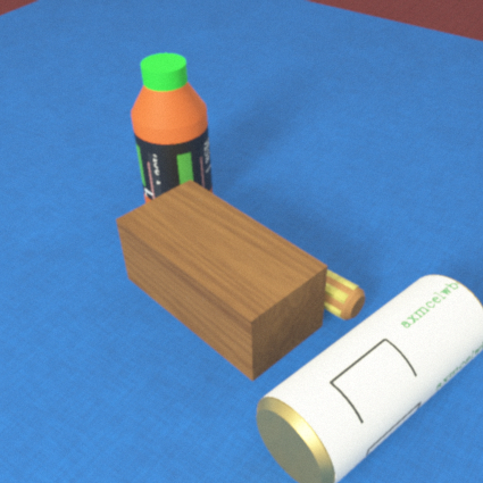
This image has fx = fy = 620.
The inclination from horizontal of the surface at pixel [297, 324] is 90°.
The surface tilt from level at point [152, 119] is 59°.
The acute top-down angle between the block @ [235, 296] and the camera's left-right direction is 47°.
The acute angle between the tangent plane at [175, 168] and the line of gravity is 0°.
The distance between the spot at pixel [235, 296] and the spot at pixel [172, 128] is 5.6 in.
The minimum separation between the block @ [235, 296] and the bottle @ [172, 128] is 0.9 in.
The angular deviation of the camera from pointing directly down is 50°.
